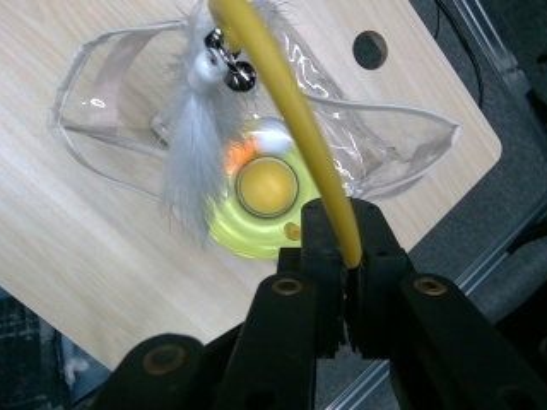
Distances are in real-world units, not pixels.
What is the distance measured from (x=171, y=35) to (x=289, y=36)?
0.447 feet

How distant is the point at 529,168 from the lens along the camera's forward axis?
50.49 inches

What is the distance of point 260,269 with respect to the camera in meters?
0.487

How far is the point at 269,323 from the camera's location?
0.063 m

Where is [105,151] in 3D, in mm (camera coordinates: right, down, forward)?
(-190, -61, 438)

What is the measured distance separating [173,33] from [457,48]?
109.3 cm

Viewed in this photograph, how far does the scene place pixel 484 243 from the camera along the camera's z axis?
129.9 cm

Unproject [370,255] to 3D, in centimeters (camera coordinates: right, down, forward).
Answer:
(2.1, 1.1, 7.7)

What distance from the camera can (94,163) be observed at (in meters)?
0.438

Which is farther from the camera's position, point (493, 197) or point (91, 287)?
point (493, 197)

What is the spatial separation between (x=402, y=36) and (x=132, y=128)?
1.186ft

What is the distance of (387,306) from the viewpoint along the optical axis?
78mm

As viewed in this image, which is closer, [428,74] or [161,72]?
[161,72]

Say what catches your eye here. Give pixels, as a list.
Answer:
- yellow wand (286, 94)
- grey-white feather (192, 154)

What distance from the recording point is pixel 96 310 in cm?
45.9

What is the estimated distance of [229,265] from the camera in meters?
0.480

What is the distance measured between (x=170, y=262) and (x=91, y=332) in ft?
0.404

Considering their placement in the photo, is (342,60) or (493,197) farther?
(493,197)
